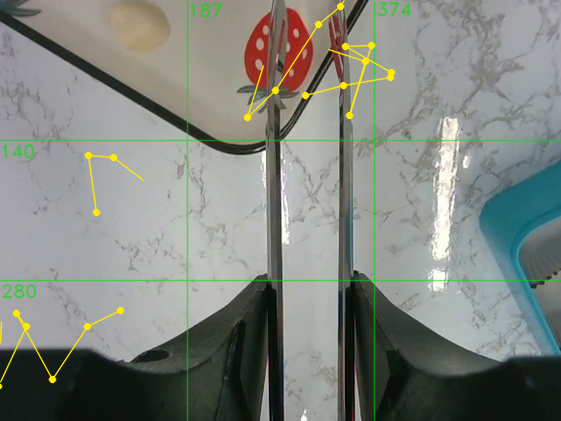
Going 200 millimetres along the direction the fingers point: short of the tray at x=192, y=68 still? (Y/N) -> N
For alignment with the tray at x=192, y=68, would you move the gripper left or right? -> I'm going with left.
